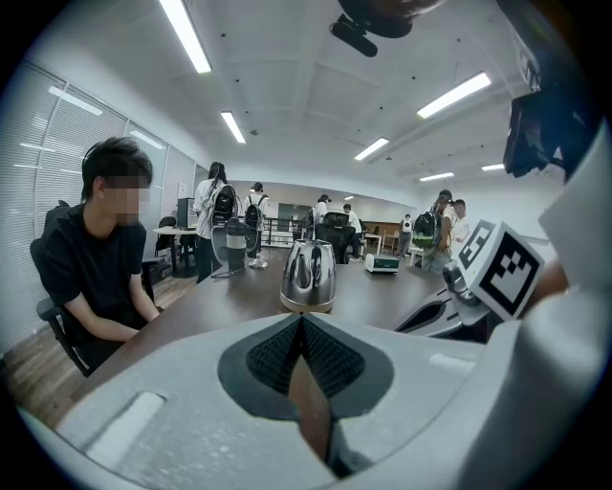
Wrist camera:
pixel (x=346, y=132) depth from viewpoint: 3382 mm
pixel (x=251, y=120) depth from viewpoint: 3119 mm
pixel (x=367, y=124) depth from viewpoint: 2897 mm
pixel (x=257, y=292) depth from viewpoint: 425 mm
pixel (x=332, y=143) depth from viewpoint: 4010 mm
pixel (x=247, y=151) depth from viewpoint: 3802 mm
